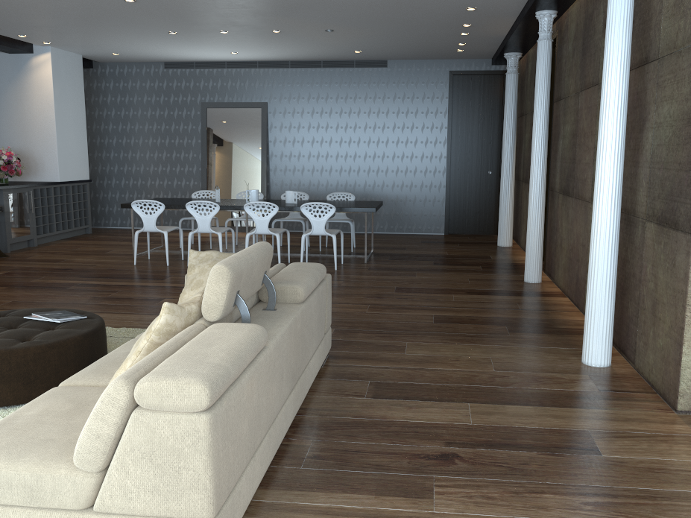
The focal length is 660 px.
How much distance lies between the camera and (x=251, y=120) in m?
11.8

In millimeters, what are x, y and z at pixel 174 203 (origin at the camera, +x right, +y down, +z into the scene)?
(-2277, -736, 8871)

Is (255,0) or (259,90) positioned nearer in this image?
(255,0)

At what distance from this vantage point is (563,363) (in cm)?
451

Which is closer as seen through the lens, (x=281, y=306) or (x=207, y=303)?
(x=207, y=303)

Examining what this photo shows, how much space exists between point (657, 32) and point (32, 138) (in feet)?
30.8

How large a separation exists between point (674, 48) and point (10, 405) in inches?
168

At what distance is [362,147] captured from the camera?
11.6 m

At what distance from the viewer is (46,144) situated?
10.5 meters

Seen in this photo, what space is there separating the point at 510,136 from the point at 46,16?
254 inches

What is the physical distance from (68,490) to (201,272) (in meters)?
2.31

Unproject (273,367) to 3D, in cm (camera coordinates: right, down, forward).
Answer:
(-32, 48, 295)

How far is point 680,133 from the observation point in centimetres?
367

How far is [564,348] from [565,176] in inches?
102

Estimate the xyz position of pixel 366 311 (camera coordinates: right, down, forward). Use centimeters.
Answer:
(19, 48, 597)

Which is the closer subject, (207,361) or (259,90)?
(207,361)

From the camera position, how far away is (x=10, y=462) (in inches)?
88.6

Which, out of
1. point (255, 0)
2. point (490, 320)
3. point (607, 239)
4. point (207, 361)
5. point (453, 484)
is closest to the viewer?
point (207, 361)

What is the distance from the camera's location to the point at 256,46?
1005 cm

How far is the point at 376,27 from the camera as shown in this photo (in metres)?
8.42

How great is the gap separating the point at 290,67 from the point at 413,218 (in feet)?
11.2

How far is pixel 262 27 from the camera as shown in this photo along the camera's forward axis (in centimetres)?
850

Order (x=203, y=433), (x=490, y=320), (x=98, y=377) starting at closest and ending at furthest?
(x=203, y=433), (x=98, y=377), (x=490, y=320)
